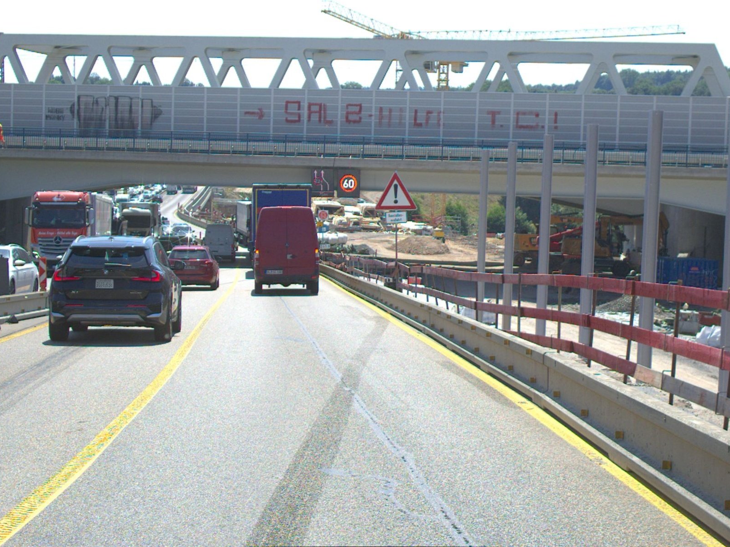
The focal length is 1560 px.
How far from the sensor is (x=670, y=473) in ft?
31.6

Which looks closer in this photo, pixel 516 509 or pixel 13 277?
pixel 516 509

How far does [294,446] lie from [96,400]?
12.5 ft

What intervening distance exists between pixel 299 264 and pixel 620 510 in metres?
37.2

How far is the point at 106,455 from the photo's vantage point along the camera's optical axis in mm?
11130

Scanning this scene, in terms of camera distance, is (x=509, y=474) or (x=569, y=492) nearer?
(x=569, y=492)

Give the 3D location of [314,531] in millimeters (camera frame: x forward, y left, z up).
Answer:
(8319, 270, -1363)

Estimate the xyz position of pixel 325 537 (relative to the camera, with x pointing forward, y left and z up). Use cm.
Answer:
(821, 21, -138)

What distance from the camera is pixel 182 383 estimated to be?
1687 centimetres

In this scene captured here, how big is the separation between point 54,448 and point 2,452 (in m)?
0.43

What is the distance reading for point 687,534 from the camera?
8.36 meters

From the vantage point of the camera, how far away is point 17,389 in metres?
16.0

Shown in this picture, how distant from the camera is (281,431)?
1265cm

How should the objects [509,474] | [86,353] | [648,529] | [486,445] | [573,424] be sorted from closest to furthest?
[648,529], [509,474], [486,445], [573,424], [86,353]

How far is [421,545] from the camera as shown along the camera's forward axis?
7.97m

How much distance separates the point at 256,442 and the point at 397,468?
1.66m

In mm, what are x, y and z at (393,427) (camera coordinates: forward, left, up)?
(13055, -239, -1278)

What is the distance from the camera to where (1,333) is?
25039 mm

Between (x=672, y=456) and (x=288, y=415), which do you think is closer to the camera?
(x=672, y=456)

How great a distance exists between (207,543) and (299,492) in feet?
5.70

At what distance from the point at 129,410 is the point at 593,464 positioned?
492 centimetres

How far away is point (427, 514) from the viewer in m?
8.91

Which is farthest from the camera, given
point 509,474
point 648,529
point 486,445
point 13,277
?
point 13,277
